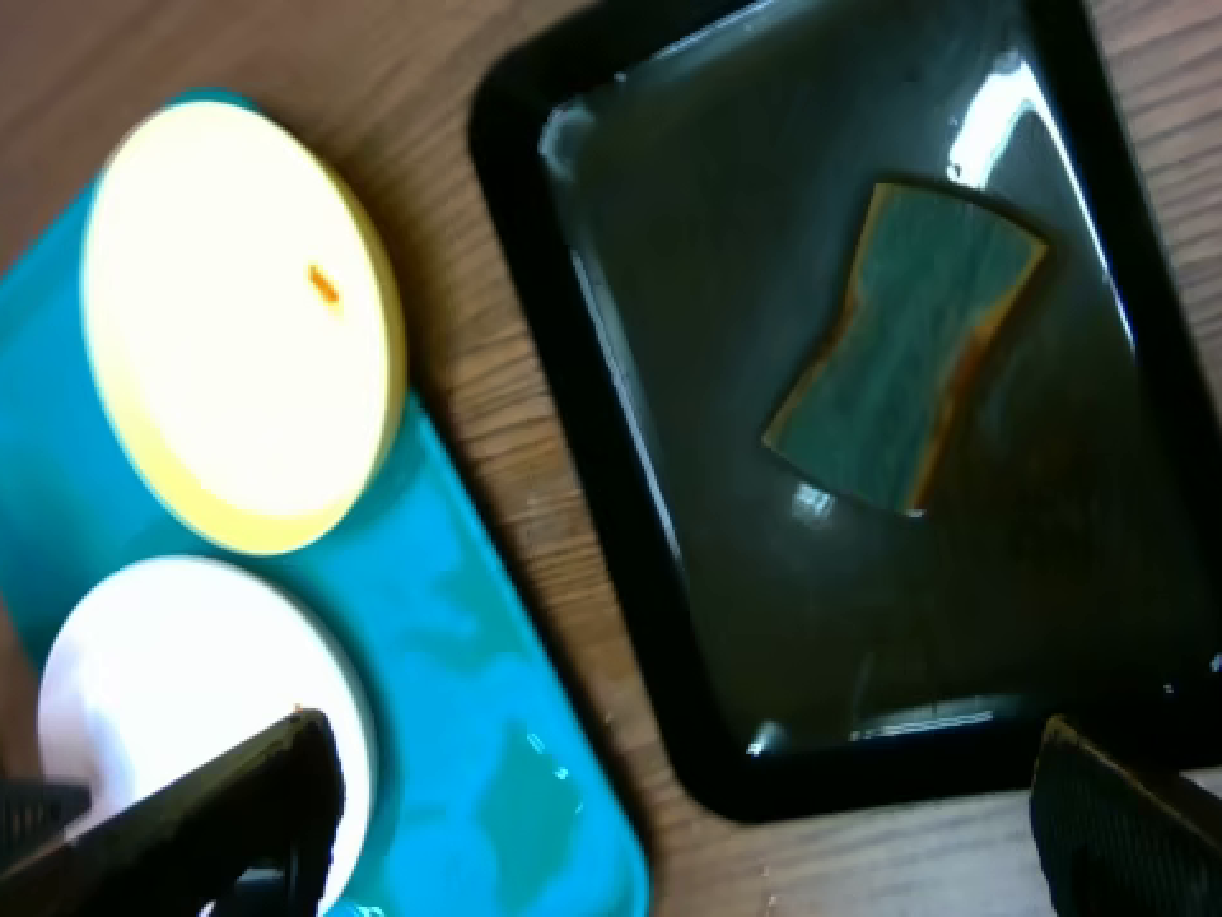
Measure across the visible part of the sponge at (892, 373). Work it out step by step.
Real size ≈ 9.2 cm
Endpoints: (840, 489), (969, 204)
Apparent size = √((969 − 840)² + (489 − 204)²) = 313 px
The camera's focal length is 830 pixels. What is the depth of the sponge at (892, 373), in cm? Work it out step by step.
Depth = focal length × real size ÷ apparent size = 830 × 9.2 ÷ 313 = 24.4 cm
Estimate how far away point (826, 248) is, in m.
0.278
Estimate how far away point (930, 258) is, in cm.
24.0
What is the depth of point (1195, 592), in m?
0.251
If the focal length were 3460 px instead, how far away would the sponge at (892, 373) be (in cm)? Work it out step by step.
Depth = focal length × real size ÷ apparent size = 3460 × 9.2 ÷ 313 = 101.7 cm
